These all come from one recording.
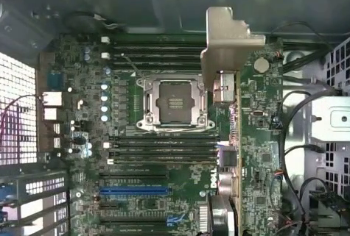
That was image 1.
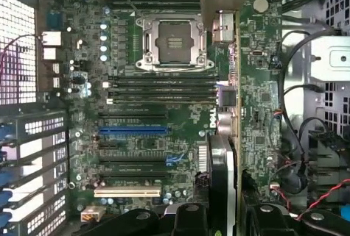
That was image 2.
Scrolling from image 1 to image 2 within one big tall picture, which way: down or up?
down
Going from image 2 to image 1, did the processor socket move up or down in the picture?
down
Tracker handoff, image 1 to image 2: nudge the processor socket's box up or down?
up
